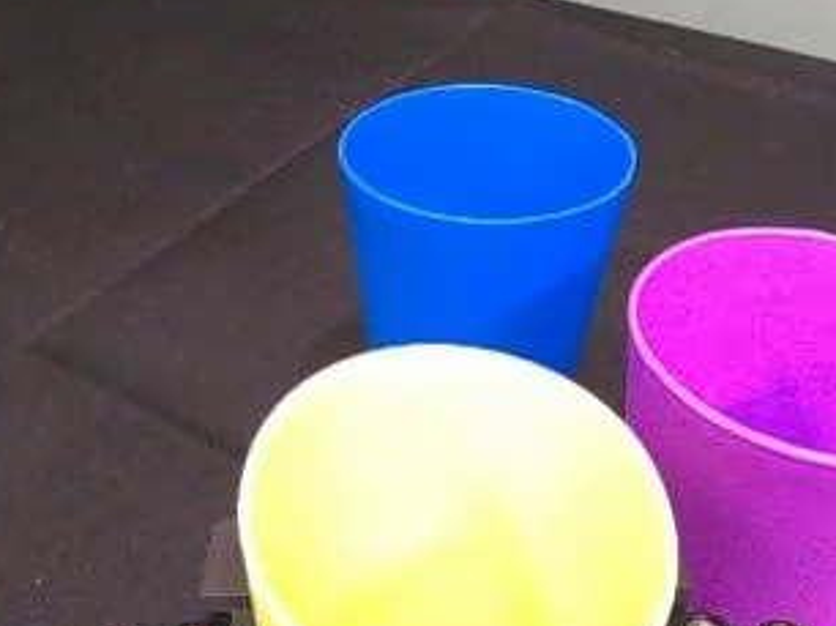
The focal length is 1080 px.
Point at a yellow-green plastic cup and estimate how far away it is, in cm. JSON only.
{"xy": [457, 523], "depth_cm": 18.5}
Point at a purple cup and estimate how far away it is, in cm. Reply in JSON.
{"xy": [823, 392], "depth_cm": 21.5}
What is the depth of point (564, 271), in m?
0.22
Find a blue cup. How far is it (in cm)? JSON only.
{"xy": [487, 192], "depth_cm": 27.1}
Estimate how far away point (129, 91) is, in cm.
44.6
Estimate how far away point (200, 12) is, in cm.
51.6
